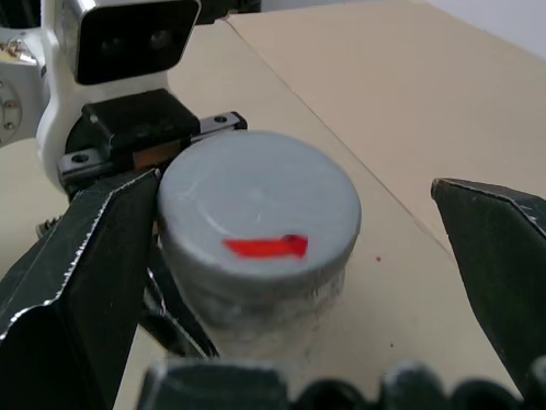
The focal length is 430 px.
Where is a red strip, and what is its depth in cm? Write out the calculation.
Position in the image: (291, 245)
Edge pixels: (225, 246), (307, 246)
Size in the image = 307 - 225 = 82 px
Physical size: about 1.6 cm
Distance from the camera = focal length * physical size / size in the image = 430 * 1.6 / 82 = 8.4 cm
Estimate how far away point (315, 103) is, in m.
0.495
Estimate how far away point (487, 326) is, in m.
0.082
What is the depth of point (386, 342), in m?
0.264
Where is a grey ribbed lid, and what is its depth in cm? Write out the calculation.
Position in the image: (245, 184)
Edge pixels: (159, 216), (360, 216)
Size in the image = 360 - 159 = 201 px
Physical size: about 4.3 cm
Distance from the camera = focal length * physical size / size in the image = 430 * 4.3 / 201 = 9.2 cm
